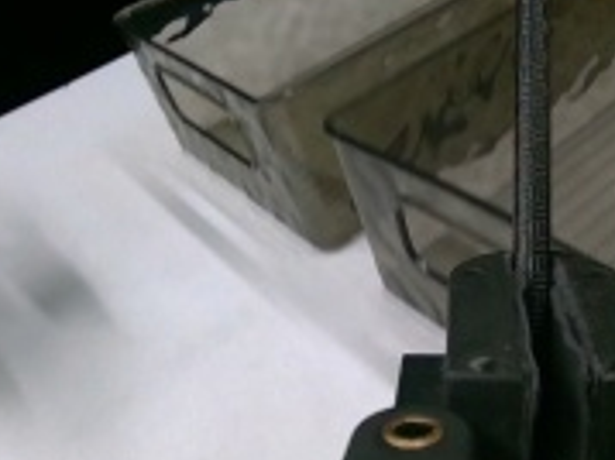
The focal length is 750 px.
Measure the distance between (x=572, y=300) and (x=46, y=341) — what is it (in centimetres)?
29.9

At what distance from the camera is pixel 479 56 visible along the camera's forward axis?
0.933 ft

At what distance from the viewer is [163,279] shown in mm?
351

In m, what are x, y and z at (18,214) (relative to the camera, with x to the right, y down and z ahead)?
(-0.150, -0.008, 0.434)

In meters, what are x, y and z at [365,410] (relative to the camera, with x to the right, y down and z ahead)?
(0.020, 0.062, 0.255)

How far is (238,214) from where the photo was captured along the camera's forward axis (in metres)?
0.371

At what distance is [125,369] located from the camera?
0.314 m

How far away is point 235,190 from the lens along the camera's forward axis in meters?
0.387

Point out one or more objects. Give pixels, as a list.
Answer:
- thin black chopstick (527,104)

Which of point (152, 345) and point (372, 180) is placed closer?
point (372, 180)

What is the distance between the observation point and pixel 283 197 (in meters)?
0.327

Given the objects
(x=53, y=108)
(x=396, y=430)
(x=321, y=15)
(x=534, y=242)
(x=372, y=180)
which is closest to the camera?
(x=396, y=430)

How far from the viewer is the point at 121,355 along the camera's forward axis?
12.63 inches

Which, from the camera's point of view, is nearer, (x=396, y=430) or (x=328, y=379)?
(x=396, y=430)

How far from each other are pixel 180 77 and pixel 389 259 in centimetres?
13.5

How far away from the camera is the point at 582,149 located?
0.324 meters

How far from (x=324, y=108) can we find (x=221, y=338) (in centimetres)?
10.0
